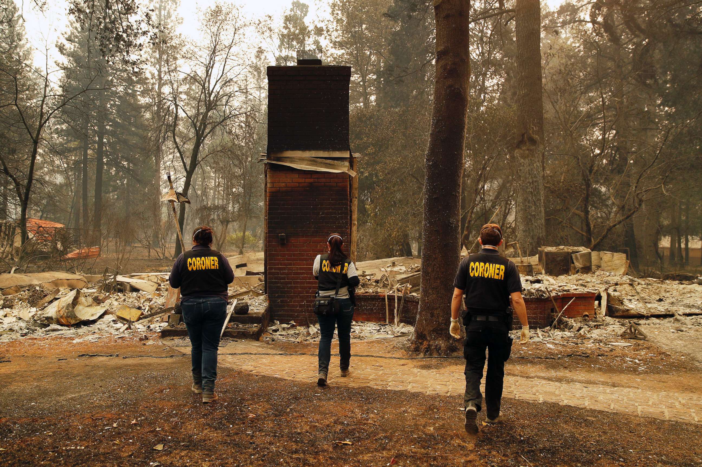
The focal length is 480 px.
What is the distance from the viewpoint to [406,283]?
11.2 meters

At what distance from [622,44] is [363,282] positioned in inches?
746

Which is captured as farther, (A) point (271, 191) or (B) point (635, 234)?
(B) point (635, 234)

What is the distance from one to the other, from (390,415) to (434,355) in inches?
116

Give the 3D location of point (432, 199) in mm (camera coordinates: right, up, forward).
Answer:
(1300, 541, 7652)

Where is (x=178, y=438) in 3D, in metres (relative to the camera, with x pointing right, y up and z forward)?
(-1.41, -1.68, 3.92)

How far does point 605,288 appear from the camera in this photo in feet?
33.1

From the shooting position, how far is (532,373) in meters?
6.39

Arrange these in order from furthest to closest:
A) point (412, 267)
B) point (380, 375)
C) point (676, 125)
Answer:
point (676, 125), point (412, 267), point (380, 375)

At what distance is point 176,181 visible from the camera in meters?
42.7

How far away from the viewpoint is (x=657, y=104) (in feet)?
77.8

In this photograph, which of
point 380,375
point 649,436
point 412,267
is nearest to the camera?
point 649,436

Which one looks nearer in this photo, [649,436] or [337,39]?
[649,436]

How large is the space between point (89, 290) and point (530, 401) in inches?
443

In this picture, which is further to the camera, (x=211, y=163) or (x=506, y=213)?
(x=211, y=163)

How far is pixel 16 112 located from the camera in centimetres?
2391

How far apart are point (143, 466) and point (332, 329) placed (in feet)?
8.59

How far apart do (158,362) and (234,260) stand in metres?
11.1

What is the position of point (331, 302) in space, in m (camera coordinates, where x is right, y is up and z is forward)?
(-0.22, -0.79, 5.52)

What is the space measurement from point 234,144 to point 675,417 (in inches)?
919

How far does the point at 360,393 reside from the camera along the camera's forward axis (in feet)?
17.4

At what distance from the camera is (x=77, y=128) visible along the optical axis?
35688mm

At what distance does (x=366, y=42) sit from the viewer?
31547 millimetres
